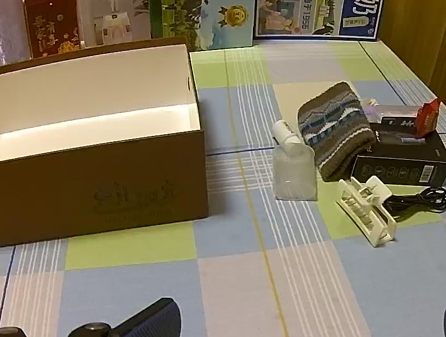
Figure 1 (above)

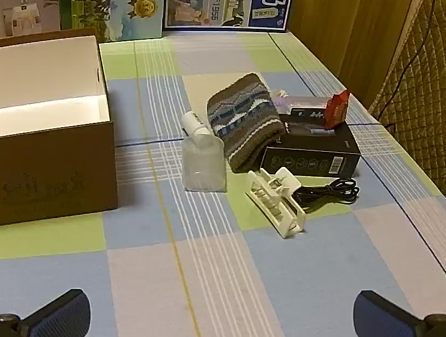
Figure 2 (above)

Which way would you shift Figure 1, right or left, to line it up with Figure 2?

Left.

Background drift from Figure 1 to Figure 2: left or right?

Left.

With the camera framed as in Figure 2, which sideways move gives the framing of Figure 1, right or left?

Left.

